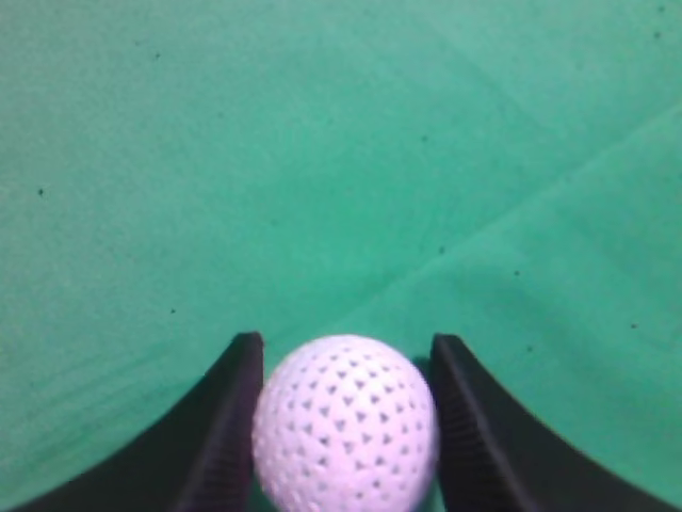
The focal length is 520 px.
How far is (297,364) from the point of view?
103 mm

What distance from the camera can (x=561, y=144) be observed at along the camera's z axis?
12.0 centimetres

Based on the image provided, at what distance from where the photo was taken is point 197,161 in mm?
121

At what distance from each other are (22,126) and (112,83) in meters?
0.02

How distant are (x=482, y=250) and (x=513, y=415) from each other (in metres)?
0.04

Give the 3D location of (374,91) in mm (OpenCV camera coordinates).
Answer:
(7, -34, 121)

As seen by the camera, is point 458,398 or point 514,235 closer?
point 458,398

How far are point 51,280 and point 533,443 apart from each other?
107mm

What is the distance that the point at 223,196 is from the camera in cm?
12.2

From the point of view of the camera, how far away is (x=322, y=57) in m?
0.12

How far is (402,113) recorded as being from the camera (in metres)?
0.12

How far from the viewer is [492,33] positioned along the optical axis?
0.12 m

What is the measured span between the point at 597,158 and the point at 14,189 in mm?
133

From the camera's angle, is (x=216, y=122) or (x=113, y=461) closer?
(x=113, y=461)

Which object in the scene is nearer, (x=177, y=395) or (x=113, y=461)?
(x=113, y=461)

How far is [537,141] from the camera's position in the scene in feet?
0.40

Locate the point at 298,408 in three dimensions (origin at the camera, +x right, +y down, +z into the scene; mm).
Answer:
(-8, 31, 96)

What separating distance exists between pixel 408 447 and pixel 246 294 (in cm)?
5.0

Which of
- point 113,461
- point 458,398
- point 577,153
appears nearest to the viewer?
point 113,461

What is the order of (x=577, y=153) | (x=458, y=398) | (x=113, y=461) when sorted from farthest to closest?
(x=577, y=153) > (x=458, y=398) > (x=113, y=461)

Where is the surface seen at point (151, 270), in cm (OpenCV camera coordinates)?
(-4.5, 0.7, 12.2)

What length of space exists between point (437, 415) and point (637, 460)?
0.179ft

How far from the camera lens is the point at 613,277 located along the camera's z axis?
0.12 m
